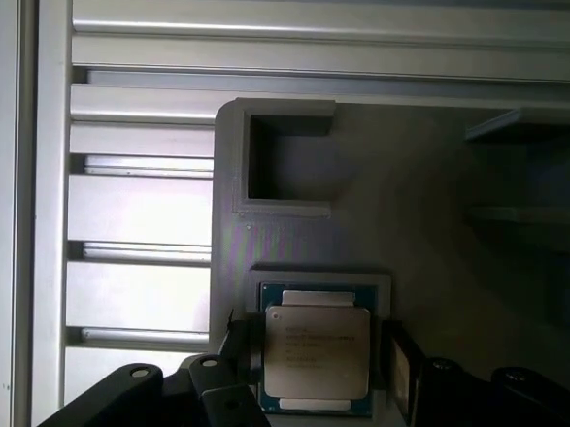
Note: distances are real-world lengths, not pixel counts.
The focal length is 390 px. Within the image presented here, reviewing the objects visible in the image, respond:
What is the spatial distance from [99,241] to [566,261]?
0.198m

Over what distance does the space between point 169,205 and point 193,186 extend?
14 millimetres

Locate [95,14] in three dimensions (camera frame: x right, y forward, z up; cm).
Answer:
(-8.4, 17.0, 8.9)

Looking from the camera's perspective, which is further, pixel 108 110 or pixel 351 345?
pixel 108 110

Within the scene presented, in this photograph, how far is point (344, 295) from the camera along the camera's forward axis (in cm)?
15.3

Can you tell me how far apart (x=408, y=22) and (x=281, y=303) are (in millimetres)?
134

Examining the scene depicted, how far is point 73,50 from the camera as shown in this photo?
17.1 cm

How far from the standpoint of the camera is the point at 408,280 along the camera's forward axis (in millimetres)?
164

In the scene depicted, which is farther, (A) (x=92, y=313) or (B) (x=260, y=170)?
(A) (x=92, y=313)

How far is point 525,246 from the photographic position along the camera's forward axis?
0.535 feet

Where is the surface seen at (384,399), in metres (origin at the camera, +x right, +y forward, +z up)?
(0.040, 0.154, -0.076)

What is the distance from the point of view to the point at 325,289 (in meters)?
0.154

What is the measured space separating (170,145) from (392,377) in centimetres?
13.1

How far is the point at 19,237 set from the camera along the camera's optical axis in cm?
17.4

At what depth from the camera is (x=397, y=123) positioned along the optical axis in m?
0.163

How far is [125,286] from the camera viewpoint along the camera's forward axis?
0.572 ft

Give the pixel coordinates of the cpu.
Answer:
(318, 352)
